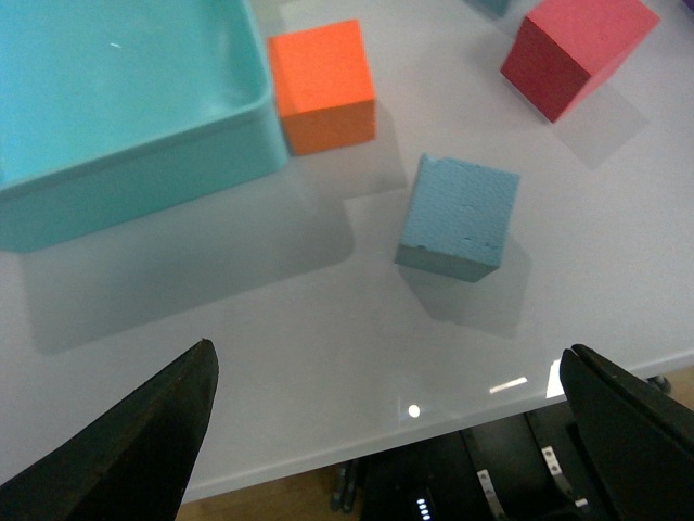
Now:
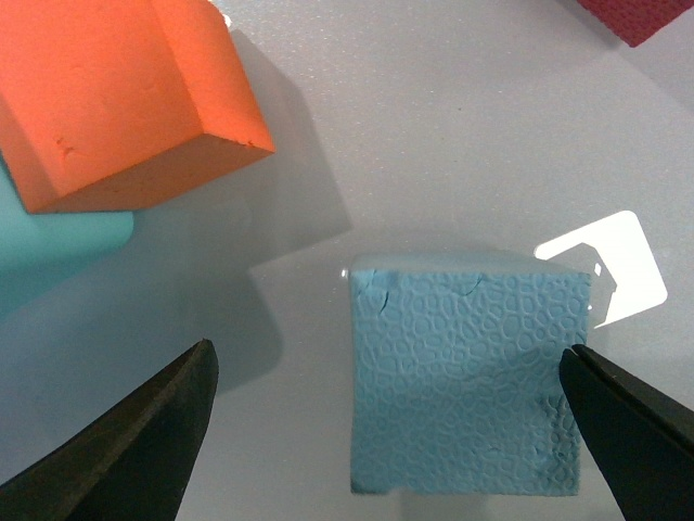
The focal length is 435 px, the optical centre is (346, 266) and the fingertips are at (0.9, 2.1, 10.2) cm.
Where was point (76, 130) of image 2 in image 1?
[314, 88]
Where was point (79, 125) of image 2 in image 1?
[317, 87]
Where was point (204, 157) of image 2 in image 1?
[357, 119]
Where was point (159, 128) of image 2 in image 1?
[354, 93]
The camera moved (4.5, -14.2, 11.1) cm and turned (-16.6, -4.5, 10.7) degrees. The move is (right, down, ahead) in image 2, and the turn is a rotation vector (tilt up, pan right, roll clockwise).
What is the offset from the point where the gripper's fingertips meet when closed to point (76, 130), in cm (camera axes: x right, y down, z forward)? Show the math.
In image 1: (314, 88)
Lens distortion: small
Without the rotation = (314, 88) rotated by (16.6, 4.5, -10.7) degrees = (294, -74)
Shift in x = 294 − 76 = 218 px
Pixels from centre = 294 − 346 = -52 px
Depth = (focal length × move right − pixels from centre × move ahead) / shift = (435 × 4.5 − (-52) × 11.1) / 218 = (1957.5 − (-577.2)) / 218 = 2534.7 / 218 = 11.6 cm
Right of the camera = (x − centre x) × depth / focal length = (76 − 346) × 11.6 / 435 = -7.2 cm
Down from the camera = (y − centre y) × depth / focal length = (130 − 266) × 11.6 / 435 = -3.6 cm
Offset = (right, down, depth) − fingertips = (-7.2, -3.6, 11.6) − (0.9, 2.1, 10.2) = (-8.1, -5.7, 1.4) cm
Between the fingers? no
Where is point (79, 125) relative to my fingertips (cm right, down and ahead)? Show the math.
In image 1: (317, 87)
Lens distortion: small
Without the rotation = (317, 87) rotated by (16.6, 4.5, -10.7) degrees = (297, -76)
Shift in x = 297 − 79 = 218 px
Pixels from centre = 297 − 346 = -49 px
Depth = (focal length × move right − pixels from centre × move ahead) / shift = (435 × 4.5 − (-49) × 11.1) / 218 = (1957.5 − (-543.9)) / 218 = 2501.4 / 218 = 11.5 cm
Right of the camera ≈ -7.2 cm
Down from the camera ≈ -3.8 cm
Offset = (right, down, depth) − fingertips = (-7.2, -3.8, 11.5) − (0.9, 2.1, 10.2) = (-8.1, -5.9, 1.3) cm
Between the fingers? no
